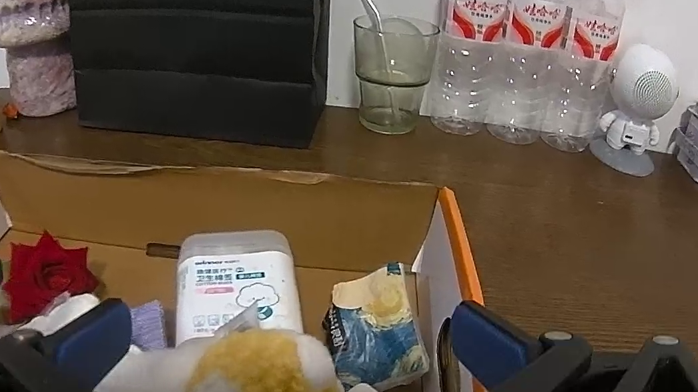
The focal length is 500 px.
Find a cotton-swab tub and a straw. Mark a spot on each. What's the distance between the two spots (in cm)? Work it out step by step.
Cotton-swab tub: pixel (235, 283), depth: about 25.1 cm
Straw: pixel (392, 79), depth: about 46.7 cm
Difference in the image plane: about 19.7 cm
Depth difference = 46.7 - 25.1 = 21.6 cm
Distance = sqrt(difference in the image plane^2 + depth difference^2) = sqrt(19.7^2 + 21.6^2) = 29.2 cm
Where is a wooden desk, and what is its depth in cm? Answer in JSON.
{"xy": [592, 239], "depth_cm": 35.4}
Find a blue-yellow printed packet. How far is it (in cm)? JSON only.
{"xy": [375, 329], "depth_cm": 24.5}
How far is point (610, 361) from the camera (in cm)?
7.7
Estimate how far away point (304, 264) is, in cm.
32.3
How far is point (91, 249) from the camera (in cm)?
33.7
